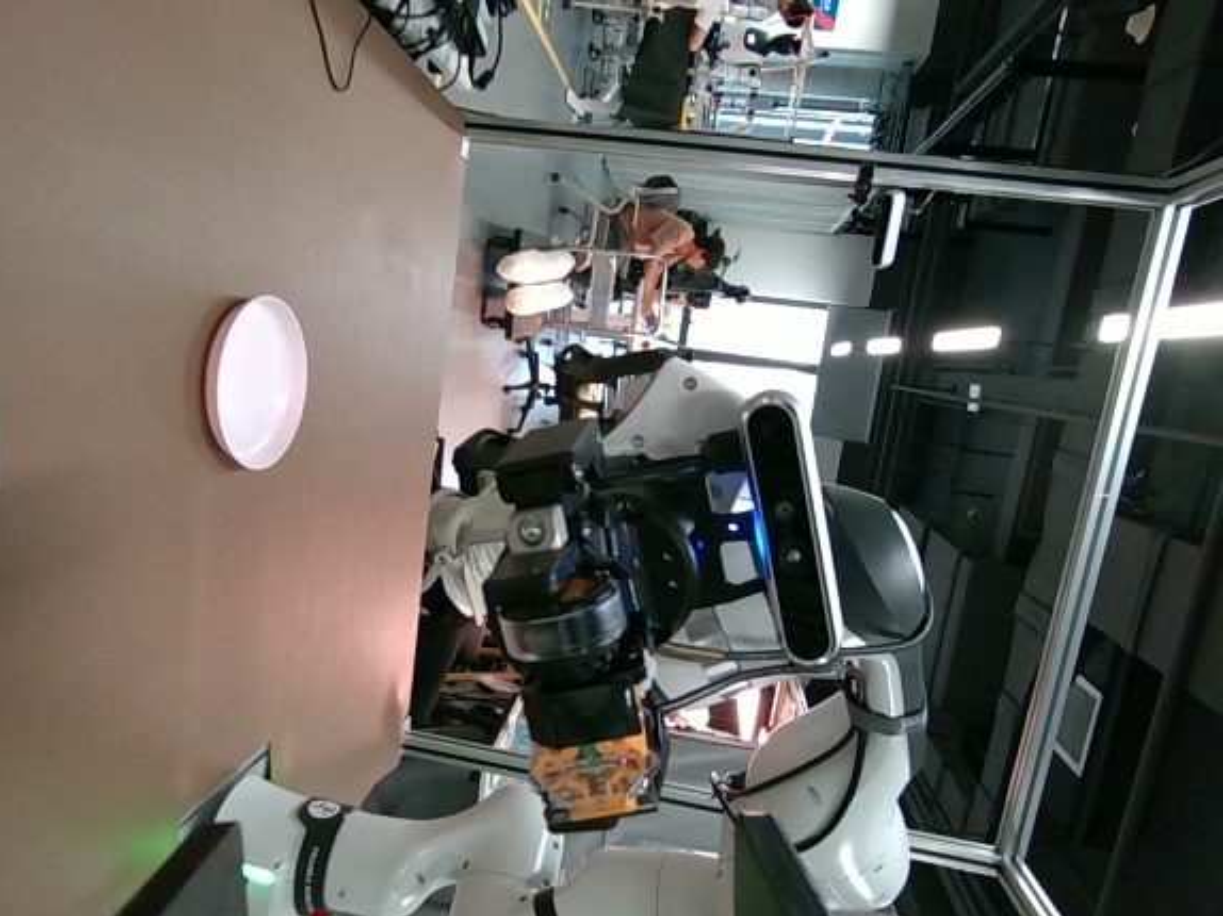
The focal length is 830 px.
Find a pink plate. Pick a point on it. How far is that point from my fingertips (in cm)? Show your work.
Where the fingertips would meet: pixel (496, 832), depth ≈ 16.4 cm
Pink plate: pixel (258, 363), depth ≈ 88.7 cm
Forward = object depth − fingertip depth = 88.7 − 16.4 = 72.3 cm
Right of the fingertips ≈ -30.1 cm
Down from the fingertips ≈ -23.2 cm
Distance = √(forward² + right² + down²) = √(72.3² + (-30.1)² + (-23.2)²) = 81.7 cm
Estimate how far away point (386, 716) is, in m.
1.56
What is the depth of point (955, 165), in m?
1.26
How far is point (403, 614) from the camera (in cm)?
156.6
